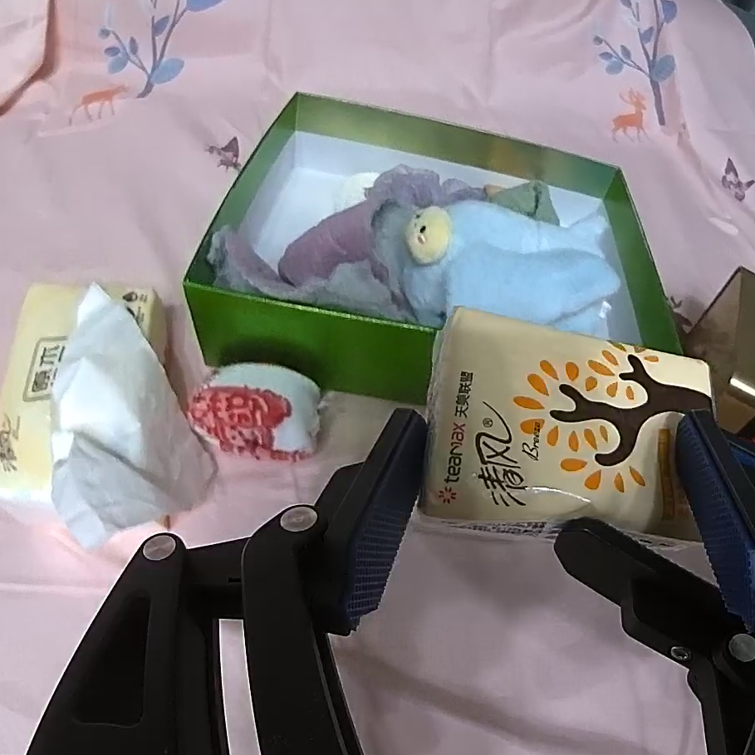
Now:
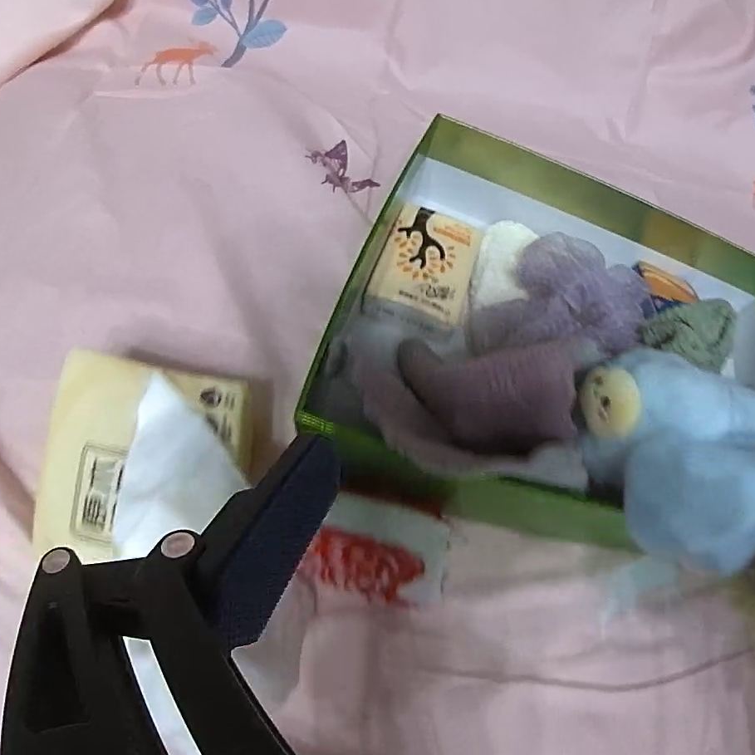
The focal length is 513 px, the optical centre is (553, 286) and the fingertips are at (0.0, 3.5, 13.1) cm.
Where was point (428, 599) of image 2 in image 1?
[302, 446]
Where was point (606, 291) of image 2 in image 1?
[435, 192]
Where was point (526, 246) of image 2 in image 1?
[375, 180]
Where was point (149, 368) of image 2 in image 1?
[87, 283]
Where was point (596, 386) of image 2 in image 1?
[416, 220]
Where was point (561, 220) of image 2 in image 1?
[410, 160]
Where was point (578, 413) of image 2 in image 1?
[405, 249]
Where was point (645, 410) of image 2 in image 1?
[457, 232]
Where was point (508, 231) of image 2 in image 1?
[366, 177]
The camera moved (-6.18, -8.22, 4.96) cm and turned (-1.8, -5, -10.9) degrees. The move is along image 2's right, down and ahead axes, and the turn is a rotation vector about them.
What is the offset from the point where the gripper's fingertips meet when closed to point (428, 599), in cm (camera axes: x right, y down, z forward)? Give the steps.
Same point in image 1: (302, 446)
Lens distortion: too large to triangulate
Estimated depth ≈ 17.4 cm
Right of the camera ≈ -5.0 cm
Down from the camera ≈ 12.6 cm
Offset = (right, down, depth) − fingertips = (-5.0, 12.6, 17.4) − (0.0, 3.5, 13.1) = (-5.0, 9.1, 4.3) cm
Between the fingers? no
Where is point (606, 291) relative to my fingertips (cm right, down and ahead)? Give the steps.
Same point in image 1: (435, 192)
Lens distortion: small
With the camera's turn undone = (435, 192) rotated by (1.8, 5, 10.9) degrees = (502, 161)
Parallax in y = 161 − 291 = -130 px
Pixels from centre = 161 − 286 = -125 px
Depth = (focal length × move down − pixels from centre × move ahead) ÷ parallax = (513 × (-8.22) − (-125) × 4.96) ÷ (-130) = (-4216.86 − (-620)) ÷ (-130) = -3596.86 ÷ (-130) = 27.7 cm
Right of the camera = (x − centre x) × depth ÷ focal length = (606 − 553) × 27.7 ÷ 513 = 2.9 cm
Down from the camera = (y − centre y) × depth ÷ focal length = (291 − 286) × 27.7 ÷ 513 = 0.3 cm
Offset = (right, down, depth) − fingertips = (2.9, 0.3, 27.7) − (0.0, 3.5, 13.1) = (2.9, -3.2, 14.6) cm
Between the fingers? no
